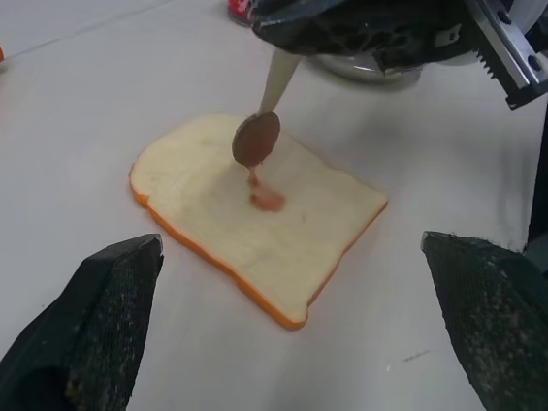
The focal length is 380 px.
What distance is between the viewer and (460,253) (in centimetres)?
8.7

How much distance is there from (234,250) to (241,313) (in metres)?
0.033

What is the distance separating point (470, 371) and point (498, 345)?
0.012 meters

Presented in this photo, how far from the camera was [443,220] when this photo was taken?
25.4 cm

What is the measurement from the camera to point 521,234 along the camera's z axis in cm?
25.8

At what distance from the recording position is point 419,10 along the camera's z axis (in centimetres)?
12.7

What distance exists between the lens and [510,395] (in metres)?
0.068

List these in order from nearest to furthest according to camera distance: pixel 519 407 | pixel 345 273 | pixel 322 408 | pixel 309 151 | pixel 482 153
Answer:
pixel 519 407, pixel 322 408, pixel 345 273, pixel 309 151, pixel 482 153

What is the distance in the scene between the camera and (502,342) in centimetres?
7.1

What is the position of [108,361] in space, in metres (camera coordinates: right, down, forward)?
(-0.030, 0.028, 0.066)

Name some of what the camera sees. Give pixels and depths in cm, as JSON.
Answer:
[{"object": "spoon", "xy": [261, 127], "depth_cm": 19.4}]

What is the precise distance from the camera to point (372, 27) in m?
0.121

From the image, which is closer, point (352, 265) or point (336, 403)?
point (336, 403)

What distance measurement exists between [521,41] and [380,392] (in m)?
0.149

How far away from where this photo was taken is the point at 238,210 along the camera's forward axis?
21.8 centimetres

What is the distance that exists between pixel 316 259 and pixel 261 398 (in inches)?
2.85

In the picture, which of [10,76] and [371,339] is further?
[10,76]

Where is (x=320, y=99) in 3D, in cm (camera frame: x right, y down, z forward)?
(3.9, -9.0, 32.7)
